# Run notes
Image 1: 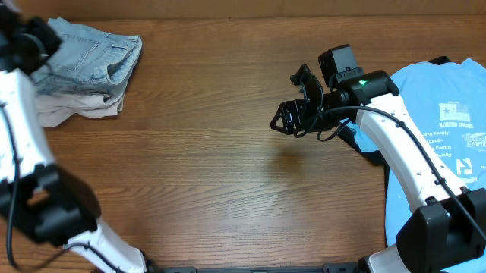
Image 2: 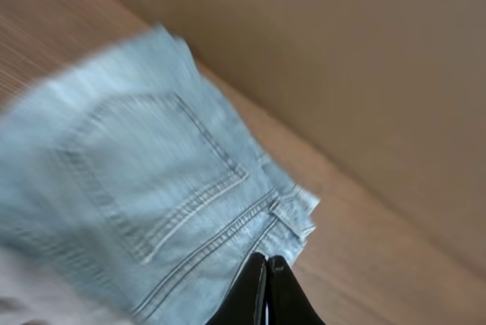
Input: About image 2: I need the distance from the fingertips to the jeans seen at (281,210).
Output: 0.22 m.
